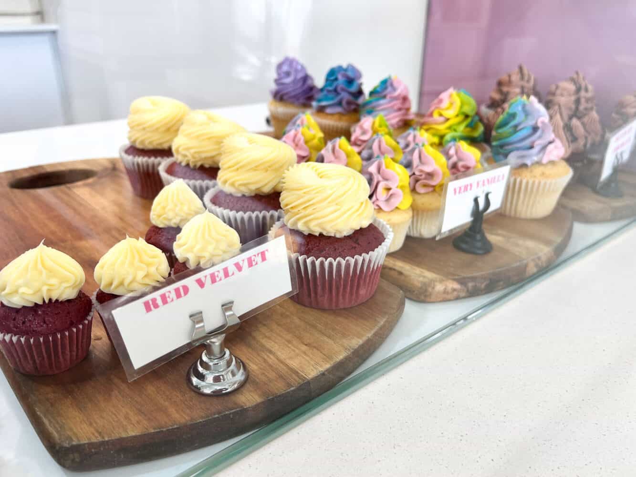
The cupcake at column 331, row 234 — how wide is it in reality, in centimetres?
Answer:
Approximately 6.8 centimetres
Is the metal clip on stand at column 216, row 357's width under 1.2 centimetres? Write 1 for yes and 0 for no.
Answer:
0
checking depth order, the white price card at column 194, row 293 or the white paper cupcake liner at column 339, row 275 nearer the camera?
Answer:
The white price card
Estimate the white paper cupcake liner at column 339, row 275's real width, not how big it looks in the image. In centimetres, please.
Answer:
Approximately 6.5 centimetres
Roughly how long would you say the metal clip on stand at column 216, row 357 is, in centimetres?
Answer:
Approximately 4.7 centimetres
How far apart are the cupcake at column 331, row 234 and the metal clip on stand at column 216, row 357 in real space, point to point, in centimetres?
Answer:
Approximately 10.4 centimetres
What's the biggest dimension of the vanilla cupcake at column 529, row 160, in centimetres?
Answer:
Approximately 9.4 centimetres
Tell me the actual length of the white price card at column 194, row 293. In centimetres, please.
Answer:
Approximately 9.6 centimetres
